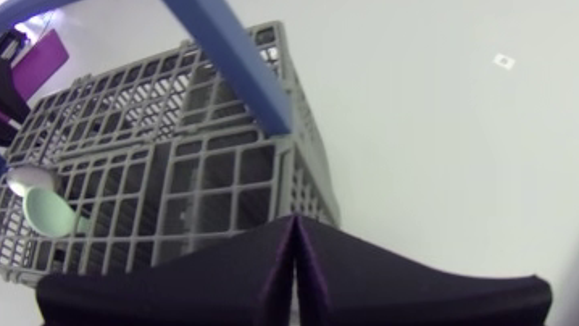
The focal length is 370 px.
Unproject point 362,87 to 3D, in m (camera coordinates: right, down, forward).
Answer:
(0.063, -0.064, 0.309)

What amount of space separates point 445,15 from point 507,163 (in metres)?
0.179

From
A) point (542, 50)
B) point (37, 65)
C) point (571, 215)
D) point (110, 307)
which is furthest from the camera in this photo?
point (37, 65)

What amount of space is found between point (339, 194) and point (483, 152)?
4.34 inches

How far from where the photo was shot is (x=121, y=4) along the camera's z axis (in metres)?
0.600

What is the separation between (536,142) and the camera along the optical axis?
0.229 metres

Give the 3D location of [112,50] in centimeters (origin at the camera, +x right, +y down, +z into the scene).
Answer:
(-27.6, -16.7, 50.1)

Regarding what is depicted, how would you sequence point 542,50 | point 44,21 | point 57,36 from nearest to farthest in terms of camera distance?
point 542,50 < point 57,36 < point 44,21

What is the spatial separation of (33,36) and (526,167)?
3.316 ft

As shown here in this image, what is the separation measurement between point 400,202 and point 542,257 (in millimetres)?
107

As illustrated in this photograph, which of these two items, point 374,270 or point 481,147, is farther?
point 481,147

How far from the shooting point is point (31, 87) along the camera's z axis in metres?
0.546

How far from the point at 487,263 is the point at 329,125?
0.164m

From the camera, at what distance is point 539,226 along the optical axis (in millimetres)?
199

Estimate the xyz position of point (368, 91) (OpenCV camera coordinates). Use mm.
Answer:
(68, -61, 305)

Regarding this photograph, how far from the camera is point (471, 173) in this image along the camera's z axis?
23.7cm

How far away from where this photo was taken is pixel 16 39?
25.4 centimetres

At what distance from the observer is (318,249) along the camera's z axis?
74 millimetres

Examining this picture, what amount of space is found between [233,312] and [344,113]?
0.270 m

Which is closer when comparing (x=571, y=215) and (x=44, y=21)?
(x=571, y=215)

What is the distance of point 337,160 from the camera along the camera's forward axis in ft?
0.911

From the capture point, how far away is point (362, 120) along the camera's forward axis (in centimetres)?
29.1

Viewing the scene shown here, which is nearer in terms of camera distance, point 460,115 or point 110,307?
point 110,307
